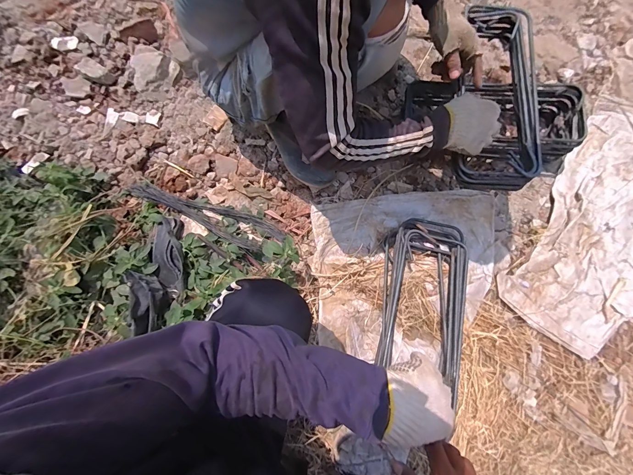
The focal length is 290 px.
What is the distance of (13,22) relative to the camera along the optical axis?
897 mm

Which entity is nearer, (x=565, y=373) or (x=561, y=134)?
(x=565, y=373)

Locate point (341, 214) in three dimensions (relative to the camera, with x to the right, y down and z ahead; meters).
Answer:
(0.063, -0.057, 0.731)

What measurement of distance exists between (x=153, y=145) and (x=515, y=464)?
3.790 ft

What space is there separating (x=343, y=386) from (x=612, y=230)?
2.792 ft

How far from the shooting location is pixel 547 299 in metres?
0.712

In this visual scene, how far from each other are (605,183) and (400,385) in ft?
2.831

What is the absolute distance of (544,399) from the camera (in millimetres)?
668

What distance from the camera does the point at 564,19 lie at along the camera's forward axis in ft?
2.838

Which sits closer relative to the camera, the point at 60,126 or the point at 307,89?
the point at 307,89

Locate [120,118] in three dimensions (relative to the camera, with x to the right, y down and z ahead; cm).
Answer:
(-55.8, -33.8, 82.9)

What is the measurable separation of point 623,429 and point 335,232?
79.1cm

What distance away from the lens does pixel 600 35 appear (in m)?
0.851

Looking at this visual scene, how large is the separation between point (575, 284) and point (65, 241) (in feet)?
3.961

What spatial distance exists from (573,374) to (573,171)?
512 mm

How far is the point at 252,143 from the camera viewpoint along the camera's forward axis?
2.585 ft

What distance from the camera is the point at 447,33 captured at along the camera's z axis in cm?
56.0

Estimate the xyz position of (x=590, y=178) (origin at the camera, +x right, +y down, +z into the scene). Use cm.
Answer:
(72.2, -15.7, 76.8)

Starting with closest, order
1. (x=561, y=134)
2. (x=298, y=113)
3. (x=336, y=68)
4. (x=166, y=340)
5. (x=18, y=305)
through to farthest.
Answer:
(x=166, y=340) < (x=336, y=68) < (x=298, y=113) < (x=18, y=305) < (x=561, y=134)

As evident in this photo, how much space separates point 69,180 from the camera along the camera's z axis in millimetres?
714

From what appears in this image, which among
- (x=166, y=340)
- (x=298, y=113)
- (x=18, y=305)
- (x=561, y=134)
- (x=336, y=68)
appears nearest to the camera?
(x=166, y=340)

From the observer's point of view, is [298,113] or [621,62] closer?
[298,113]

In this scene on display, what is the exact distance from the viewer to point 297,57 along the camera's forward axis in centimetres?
33.4
